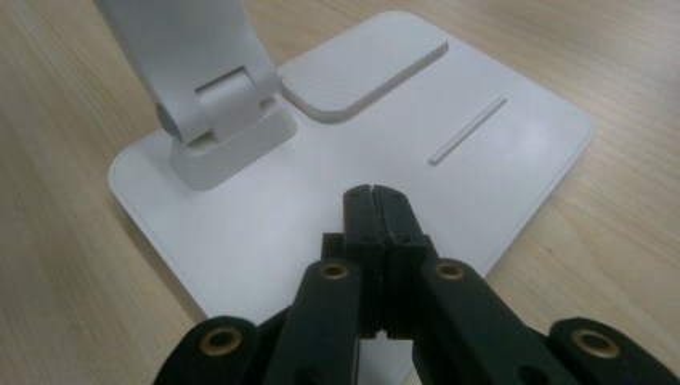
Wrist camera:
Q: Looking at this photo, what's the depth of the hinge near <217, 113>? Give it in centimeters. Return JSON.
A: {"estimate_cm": 10.7}
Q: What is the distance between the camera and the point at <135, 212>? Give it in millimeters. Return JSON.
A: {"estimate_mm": 115}
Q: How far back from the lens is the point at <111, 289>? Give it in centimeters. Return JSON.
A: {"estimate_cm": 11.6}
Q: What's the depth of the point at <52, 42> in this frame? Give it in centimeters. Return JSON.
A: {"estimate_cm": 19.5}
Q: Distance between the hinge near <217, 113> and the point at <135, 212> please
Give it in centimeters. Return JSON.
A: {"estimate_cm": 4.4}
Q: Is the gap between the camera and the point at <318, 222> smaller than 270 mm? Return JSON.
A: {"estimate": true}
